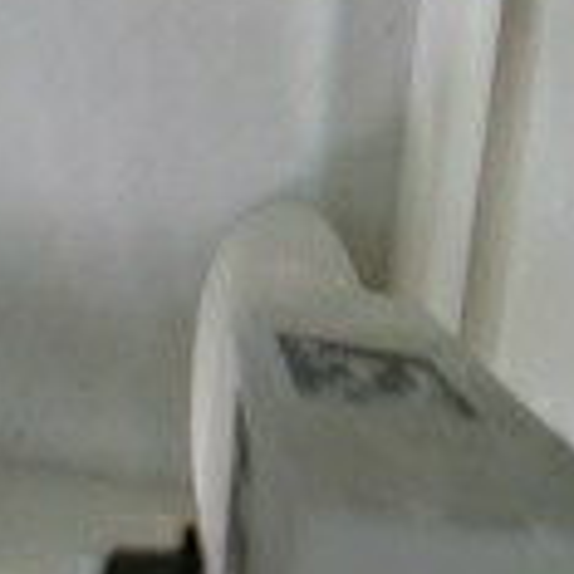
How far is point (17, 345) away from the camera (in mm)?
145

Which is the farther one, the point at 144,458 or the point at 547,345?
the point at 144,458

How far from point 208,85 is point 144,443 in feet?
0.131

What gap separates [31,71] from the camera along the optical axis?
138mm

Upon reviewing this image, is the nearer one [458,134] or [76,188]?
[458,134]

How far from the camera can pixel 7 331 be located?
145 mm

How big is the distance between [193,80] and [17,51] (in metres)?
0.030

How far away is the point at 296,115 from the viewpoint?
144 millimetres

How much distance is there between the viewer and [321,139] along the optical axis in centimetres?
14.5

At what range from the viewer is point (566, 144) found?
12.4cm

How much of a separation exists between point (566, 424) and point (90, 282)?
0.086 meters

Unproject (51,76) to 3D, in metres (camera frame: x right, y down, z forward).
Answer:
(-0.041, -0.021, 0.139)

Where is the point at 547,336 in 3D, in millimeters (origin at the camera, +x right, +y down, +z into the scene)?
(44, 5, 129)

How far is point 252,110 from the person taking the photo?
14.3 cm

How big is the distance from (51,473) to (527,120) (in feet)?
0.305

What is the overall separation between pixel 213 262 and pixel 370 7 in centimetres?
4.0

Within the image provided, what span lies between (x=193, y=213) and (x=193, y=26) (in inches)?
0.76

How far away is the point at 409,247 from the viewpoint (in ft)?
0.459

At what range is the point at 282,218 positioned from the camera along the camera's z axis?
14.3cm

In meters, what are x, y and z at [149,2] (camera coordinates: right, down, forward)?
(-0.024, -0.028, 0.138)
